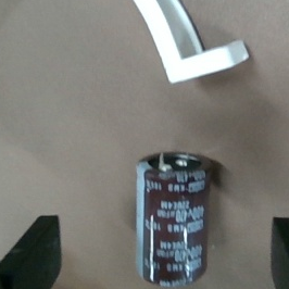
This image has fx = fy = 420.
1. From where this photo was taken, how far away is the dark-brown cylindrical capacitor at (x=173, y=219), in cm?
16.1 centimeters
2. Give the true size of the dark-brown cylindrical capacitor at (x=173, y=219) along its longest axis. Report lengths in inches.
2.1 inches
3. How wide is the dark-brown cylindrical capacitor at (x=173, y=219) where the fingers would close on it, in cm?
2.8 centimeters
